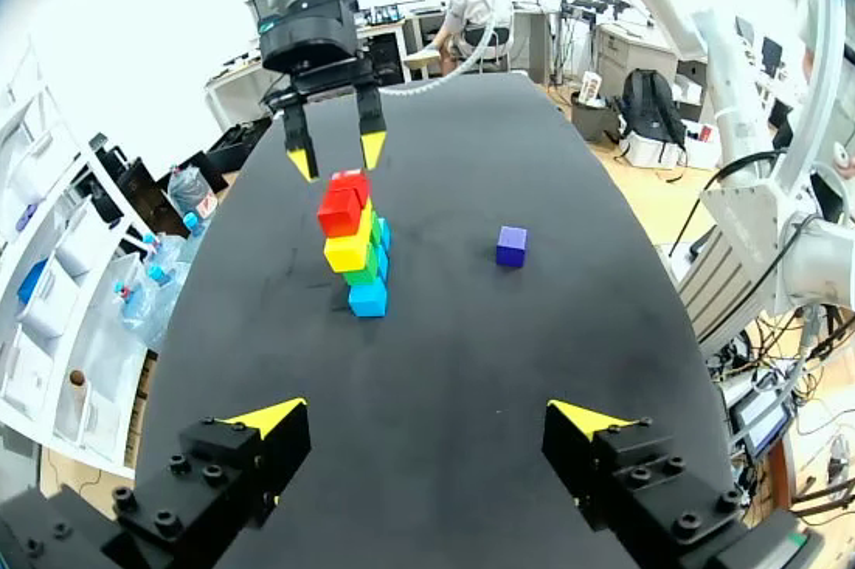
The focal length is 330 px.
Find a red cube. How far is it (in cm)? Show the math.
Position in the image: (339, 213)
Edges: (317, 216), (360, 210)
Apparent size = √((360 - 317)² + (216 - 210)²) = 43 px
Actual size ≈ 3.8 cm
Depth = focal length × actual size / apparent size = 330 × 3.8 / 43 = 29.2 cm
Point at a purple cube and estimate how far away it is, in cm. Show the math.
Position in the image: (511, 248)
Edges: (510, 265), (513, 226)
Apparent size = √((513 - 510)² + (265 - 226)²) = 39 px
Actual size ≈ 4.2 cm
Depth = focal length × actual size / apparent size = 330 × 4.2 / 39 = 35.5 cm
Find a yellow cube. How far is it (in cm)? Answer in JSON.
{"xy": [345, 251], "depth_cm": 28.2}
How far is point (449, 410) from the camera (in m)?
0.273
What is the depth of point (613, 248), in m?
0.346
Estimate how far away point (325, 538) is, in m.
0.212
